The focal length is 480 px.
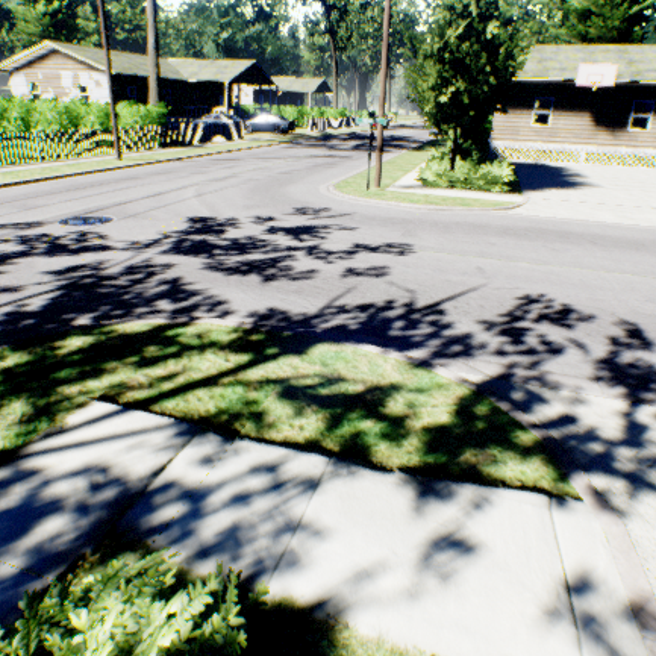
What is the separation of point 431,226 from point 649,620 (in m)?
9.77

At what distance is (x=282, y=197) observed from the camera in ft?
47.4

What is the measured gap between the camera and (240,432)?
14.0ft

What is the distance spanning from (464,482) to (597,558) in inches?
37.1

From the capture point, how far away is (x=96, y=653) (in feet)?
7.21

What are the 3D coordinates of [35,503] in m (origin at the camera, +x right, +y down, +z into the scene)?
(-2.00, 1.18, 3.57)

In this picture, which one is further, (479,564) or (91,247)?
(91,247)

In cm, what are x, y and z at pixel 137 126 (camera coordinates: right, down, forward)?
(-1043, -1108, 2579)

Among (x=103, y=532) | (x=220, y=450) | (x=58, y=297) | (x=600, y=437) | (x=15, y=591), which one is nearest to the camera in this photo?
(x=15, y=591)

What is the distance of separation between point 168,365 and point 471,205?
11152mm

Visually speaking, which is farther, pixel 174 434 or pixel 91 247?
pixel 91 247

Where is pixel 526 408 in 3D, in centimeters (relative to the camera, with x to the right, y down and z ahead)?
(194, 76, 478)

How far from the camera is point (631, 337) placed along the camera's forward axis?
6.27 metres

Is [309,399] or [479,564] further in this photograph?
[309,399]

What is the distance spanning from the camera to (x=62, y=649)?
2067mm

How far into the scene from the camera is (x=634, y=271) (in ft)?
28.8

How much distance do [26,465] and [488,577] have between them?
3373mm

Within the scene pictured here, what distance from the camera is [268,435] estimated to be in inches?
167

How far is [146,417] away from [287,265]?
465cm

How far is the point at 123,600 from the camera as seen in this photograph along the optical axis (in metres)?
2.26

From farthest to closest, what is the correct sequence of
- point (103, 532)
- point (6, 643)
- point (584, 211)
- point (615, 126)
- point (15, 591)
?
1. point (615, 126)
2. point (584, 211)
3. point (103, 532)
4. point (15, 591)
5. point (6, 643)

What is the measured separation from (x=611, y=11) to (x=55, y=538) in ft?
139

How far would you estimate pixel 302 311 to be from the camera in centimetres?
687
